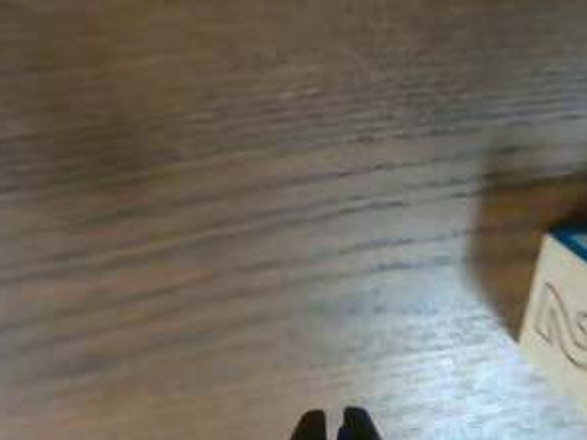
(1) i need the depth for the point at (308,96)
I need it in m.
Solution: Maybe 0.119 m.
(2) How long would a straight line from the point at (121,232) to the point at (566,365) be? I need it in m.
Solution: Estimated: 0.097 m.
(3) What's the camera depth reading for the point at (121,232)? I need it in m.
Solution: 0.121 m or so.
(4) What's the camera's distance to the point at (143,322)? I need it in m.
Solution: Around 0.130 m.
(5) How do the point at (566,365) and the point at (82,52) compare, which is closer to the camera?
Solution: The point at (82,52) sits closer.
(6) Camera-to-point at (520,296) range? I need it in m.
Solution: 0.149 m, roughly.
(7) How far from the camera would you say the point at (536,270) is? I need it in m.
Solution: 0.146 m from the camera.
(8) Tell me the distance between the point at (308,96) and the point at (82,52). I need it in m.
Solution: roughly 0.039 m
